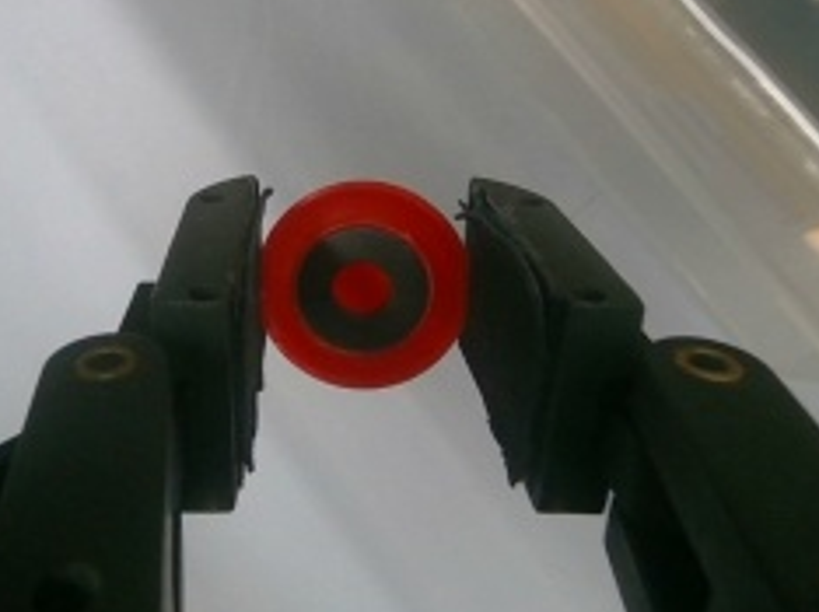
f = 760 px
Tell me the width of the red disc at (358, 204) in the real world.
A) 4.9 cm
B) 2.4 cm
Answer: B)
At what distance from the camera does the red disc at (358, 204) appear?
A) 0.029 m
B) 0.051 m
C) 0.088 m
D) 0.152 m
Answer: C)
